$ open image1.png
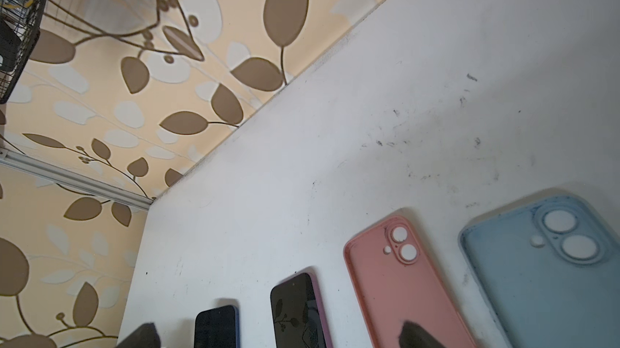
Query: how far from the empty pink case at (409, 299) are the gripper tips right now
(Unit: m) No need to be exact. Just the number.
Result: 0.17
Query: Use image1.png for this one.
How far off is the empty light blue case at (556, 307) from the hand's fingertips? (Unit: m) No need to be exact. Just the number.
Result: 0.19
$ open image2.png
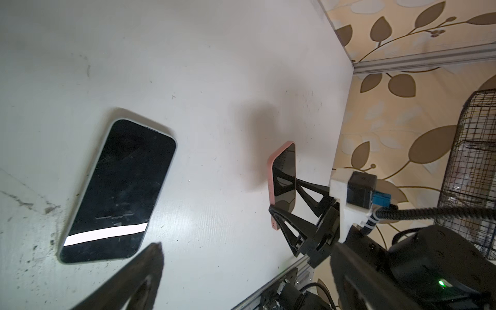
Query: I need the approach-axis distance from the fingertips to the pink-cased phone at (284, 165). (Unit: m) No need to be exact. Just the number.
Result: 0.19
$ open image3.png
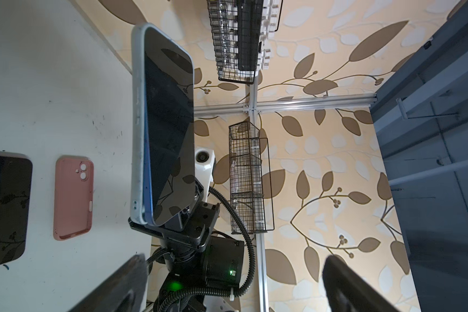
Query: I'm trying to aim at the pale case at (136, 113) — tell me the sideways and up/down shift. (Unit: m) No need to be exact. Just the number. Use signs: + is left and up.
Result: (+0.07, +0.06)
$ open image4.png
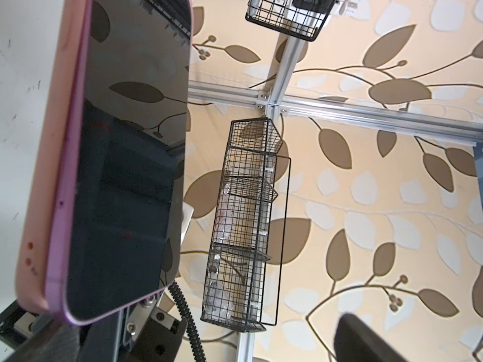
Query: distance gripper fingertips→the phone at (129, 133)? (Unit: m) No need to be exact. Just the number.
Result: 0.07
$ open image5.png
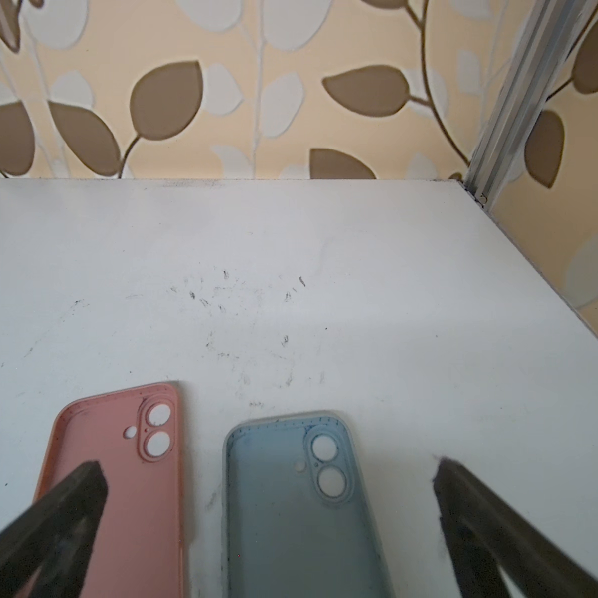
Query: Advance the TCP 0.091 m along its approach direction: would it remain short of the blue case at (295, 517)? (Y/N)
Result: N
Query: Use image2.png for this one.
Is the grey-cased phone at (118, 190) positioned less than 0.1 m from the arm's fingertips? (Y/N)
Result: N
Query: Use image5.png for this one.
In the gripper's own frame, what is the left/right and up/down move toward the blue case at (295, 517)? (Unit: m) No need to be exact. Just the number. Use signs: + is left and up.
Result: (-0.02, -0.09)
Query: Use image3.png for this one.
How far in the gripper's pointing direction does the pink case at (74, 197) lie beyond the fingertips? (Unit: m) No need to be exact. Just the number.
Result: 0.25
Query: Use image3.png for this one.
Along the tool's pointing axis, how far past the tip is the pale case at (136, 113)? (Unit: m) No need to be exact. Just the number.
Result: 0.07
